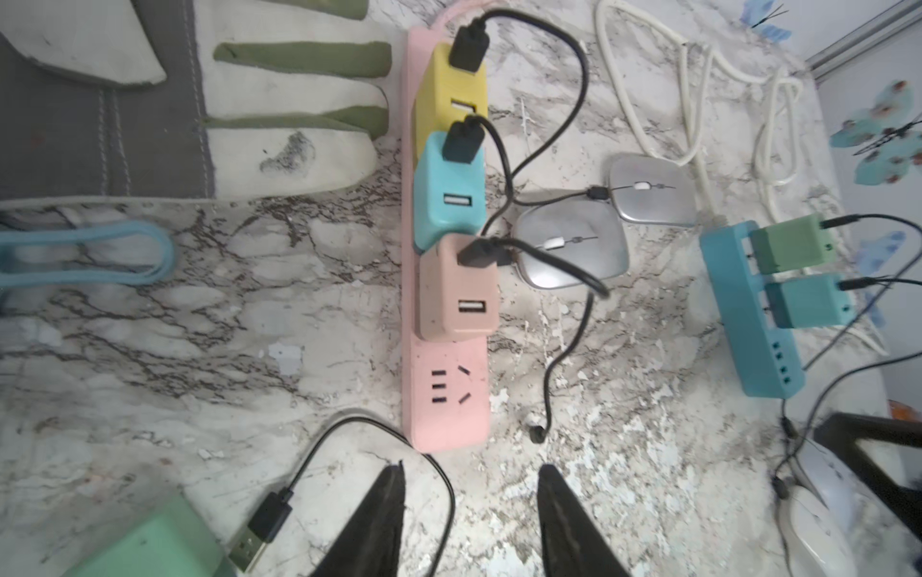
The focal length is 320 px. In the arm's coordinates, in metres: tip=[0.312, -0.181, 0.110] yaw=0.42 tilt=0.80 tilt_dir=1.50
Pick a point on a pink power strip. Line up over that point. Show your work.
Pink power strip: at (445, 395)
Going straight down, the gripper lands at: (392, 428)
Error right in the image: about 0.022 m
Error up in the image: about 0.017 m
Image right, in the arm's axes = (cos(yaw), sin(yaw)) = (cos(0.42), sin(0.42)) = (0.913, 0.408)
Image up, in the arm's axes = (-sin(yaw), cos(yaw)) = (-0.408, 0.913)
Move = error right * image right + error up * image up = 0.022 * (0.913, 0.408) + 0.017 * (-0.408, 0.913) = (0.013, 0.024) m
Goal = tip + move = (0.312, -0.181) + (0.013, 0.024) = (0.325, -0.157) m
Length of the move = sqrt(0.013^2 + 0.024^2) = 0.027 m
Lined up already (within 0.02 m)? 0.027 >= 0.02, so no
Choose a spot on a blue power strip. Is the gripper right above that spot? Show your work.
Blue power strip: at (747, 308)
Going straight down, the gripper lands at: (392, 428)
Error right in the image: about 0.327 m
Error up in the image: about 0.081 m
Image right, in the arm's axes = (cos(yaw), sin(yaw)) = (cos(0.42), sin(0.42)) = (0.913, 0.408)
Image up, in the arm's axes = (-sin(yaw), cos(yaw)) = (-0.408, 0.913)
Move = error right * image right + error up * image up = 0.327 * (0.913, 0.408) + 0.081 * (-0.408, 0.913) = (0.266, 0.207) m
Goal = tip + move = (0.312, -0.181) + (0.266, 0.207) = (0.578, 0.026) m
Length of the move = sqrt(0.266^2 + 0.207^2) = 0.337 m
Lined up (within 0.02 m)? 0.337 >= 0.02, so no
